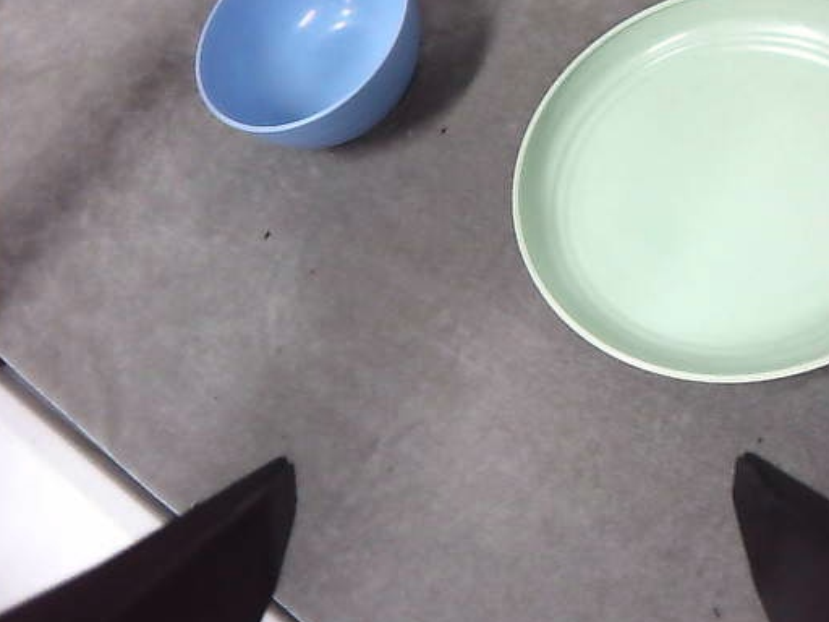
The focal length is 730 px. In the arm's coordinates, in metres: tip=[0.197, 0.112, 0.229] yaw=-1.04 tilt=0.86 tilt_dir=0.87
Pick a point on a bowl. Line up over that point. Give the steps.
Bowl: at (310, 36)
Where the gripper would land: (691, 576)
Offset right in the picture: about -0.204 m
Offset up in the picture: about 0.319 m
Picture right, in the arm's axes = (cos(yaw), sin(yaw)) = (cos(-1.04), sin(-1.04)) = (0.506, -0.862)
Picture up, in the arm's axes = (-sin(yaw), cos(yaw)) = (0.862, 0.506)
Move = offset right * picture right + offset up * picture up = -0.204 * (0.506, -0.862) + 0.319 * (0.862, 0.506) = (0.172, 0.337) m
New position = tip + move = (0.197, 0.112) + (0.172, 0.337) = (0.369, 0.449) m
Distance to move = sqrt(0.172^2 + 0.337^2) = 0.378 m
Lined up before the move (within 0.02 m)? 0.378 >= 0.02, so no
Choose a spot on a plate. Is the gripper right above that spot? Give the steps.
Plate: at (745, 178)
Where the gripper would land: (691, 576)
Offset right in the picture: about 0.042 m
Offset up in the picture: about 0.176 m
Picture right, in the arm's axes = (cos(yaw), sin(yaw)) = (cos(-1.04), sin(-1.04)) = (0.506, -0.862)
Picture up, in the arm's axes = (-sin(yaw), cos(yaw)) = (0.862, 0.506)
Move = offset right * picture right + offset up * picture up = 0.042 * (0.506, -0.862) + 0.176 * (0.862, 0.506) = (0.173, 0.053) m
New position = tip + move = (0.197, 0.112) + (0.173, 0.053) = (0.370, 0.165) m
Distance to move = sqrt(0.173^2 + 0.053^2) = 0.181 m
Lined up (within 0.02 m)? 0.181 >= 0.02, so no
